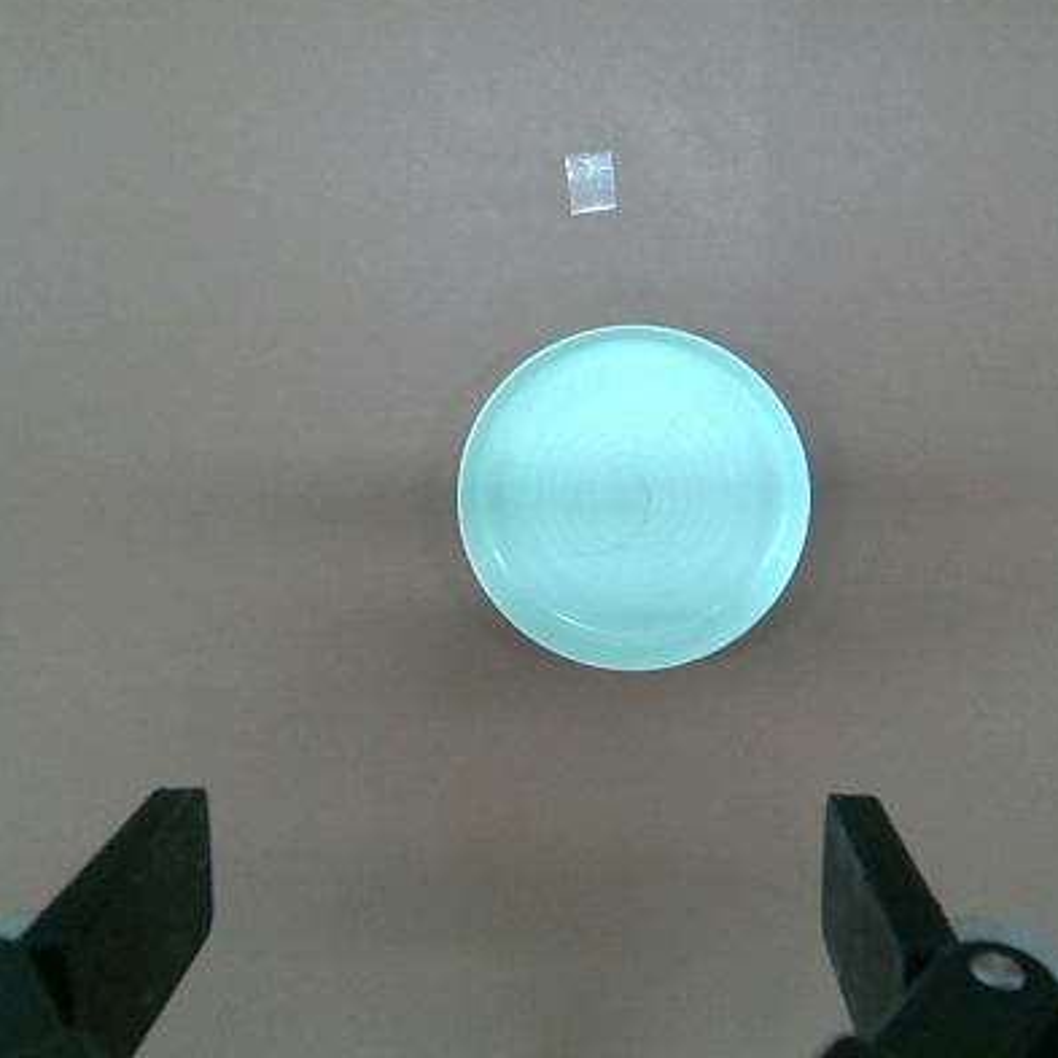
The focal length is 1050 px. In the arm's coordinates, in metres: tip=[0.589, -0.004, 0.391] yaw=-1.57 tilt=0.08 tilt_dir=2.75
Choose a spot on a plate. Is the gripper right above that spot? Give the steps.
Plate: pixel (636, 485)
Spot straight below the gripper: (591, 421)
Offset right in the image ≈ 0.024 m
Offset up in the image ≈ -0.035 m
Image right, in the arm's axes = (cos(yaw), sin(yaw)) = (cos(-1.57), sin(-1.57)) = (0.001, -1.000)
Image up, in the arm's axes = (-sin(yaw), cos(yaw)) = (1.000, 0.001)
Move = offset right × image right + offset up × image up = 0.024 × (0.001, -1.000) + (-0.035) × (1.000, 0.001) = (-0.035, -0.024) m
Goal = tip + move = (0.589, -0.004) + (-0.035, -0.024) = (0.554, -0.028) m
Distance to move = √((-0.035)² + (-0.024)²) = 0.042 m
Lined up (within 0.02 m)? 0.042 ≥ 0.02, so no
